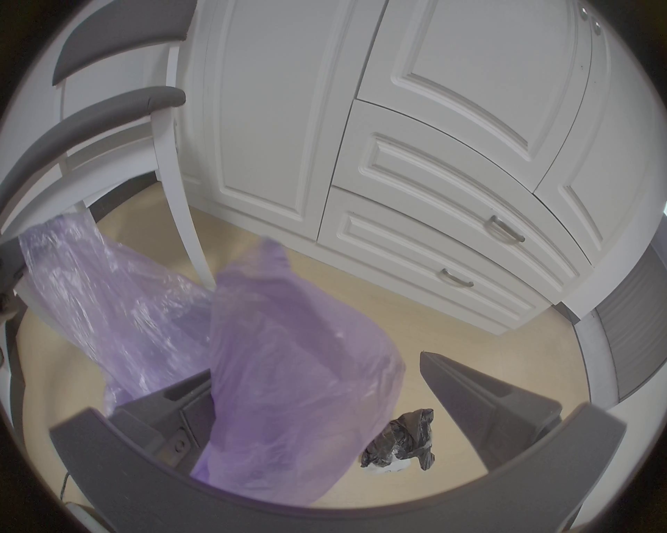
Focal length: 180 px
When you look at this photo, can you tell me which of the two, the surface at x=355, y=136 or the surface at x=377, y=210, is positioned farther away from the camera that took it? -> the surface at x=377, y=210
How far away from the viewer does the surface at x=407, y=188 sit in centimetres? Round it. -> 33 centimetres
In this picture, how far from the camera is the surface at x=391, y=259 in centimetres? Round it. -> 47 centimetres
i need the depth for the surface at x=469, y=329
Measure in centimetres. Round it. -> 54 centimetres
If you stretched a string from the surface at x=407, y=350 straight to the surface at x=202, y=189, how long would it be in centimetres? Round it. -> 83 centimetres
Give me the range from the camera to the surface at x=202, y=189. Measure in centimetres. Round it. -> 51 centimetres
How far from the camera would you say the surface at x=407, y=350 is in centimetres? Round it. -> 45 centimetres
